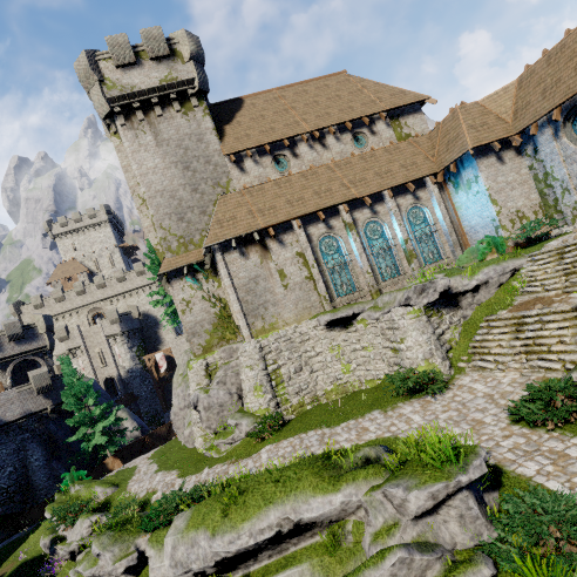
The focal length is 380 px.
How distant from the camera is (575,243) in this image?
17.0m

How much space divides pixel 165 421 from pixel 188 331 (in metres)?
32.7

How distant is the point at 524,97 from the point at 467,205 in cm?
614

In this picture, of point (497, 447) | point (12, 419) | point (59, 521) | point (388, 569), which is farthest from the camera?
point (12, 419)

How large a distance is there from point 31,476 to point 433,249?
36395mm

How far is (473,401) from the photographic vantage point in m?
13.4

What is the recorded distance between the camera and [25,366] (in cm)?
3923

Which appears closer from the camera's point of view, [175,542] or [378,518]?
[378,518]

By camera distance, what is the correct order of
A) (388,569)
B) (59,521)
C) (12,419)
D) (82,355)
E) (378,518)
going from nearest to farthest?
(388,569), (378,518), (59,521), (12,419), (82,355)

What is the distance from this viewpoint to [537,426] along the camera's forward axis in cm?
1073

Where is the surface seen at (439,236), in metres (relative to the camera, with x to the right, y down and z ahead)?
(9.26, -3.18, 23.75)

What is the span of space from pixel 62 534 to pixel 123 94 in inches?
1013

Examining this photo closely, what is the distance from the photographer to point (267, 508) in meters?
9.39

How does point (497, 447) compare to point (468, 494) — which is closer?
point (468, 494)

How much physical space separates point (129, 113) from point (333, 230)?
49.3 feet

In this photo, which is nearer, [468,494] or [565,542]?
[565,542]

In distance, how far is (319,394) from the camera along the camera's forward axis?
20.0 meters

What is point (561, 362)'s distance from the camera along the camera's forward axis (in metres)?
12.7

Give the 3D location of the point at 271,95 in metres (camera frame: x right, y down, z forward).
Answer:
(-1.35, -14.49, 29.00)

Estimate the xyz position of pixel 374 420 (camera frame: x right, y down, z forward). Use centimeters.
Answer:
(334, 517, 1457)

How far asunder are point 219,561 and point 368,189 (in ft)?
65.3

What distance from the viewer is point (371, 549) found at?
764cm

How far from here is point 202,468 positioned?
18.0 metres
